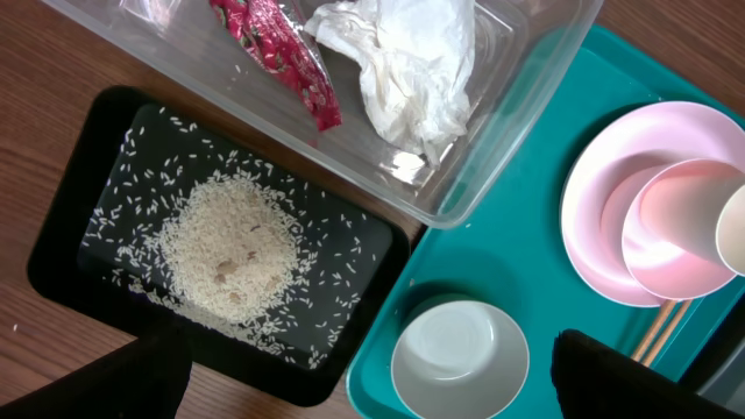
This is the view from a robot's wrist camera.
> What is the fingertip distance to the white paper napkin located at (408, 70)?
About 24.5 centimetres from the white paper napkin located at (408, 70).
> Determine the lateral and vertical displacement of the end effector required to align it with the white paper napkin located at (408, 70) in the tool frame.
Aligning the claw with the white paper napkin located at (408, 70) in the gripper's frame takes 2.7 centimetres right and 4.1 centimetres up.
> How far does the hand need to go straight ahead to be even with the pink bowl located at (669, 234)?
Roughly 20.5 centimetres ahead of the tips.
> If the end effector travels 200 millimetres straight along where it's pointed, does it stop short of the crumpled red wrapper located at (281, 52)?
Yes
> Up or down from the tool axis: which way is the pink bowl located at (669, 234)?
In the end effector's frame, the vertical direction toward the pink bowl located at (669, 234) is down.
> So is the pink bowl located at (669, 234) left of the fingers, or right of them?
Right for the pink bowl located at (669, 234).
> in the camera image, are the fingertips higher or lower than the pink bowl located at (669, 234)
The fingertips are lower in the camera image.
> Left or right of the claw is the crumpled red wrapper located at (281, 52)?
The answer is left.
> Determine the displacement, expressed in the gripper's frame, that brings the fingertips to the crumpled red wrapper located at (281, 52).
Measured from the fingertips in gripper coordinates, the crumpled red wrapper located at (281, 52) lies 7.1 centimetres left, 5.4 centimetres up and 24.1 centimetres forward.
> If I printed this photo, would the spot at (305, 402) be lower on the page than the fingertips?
Yes.
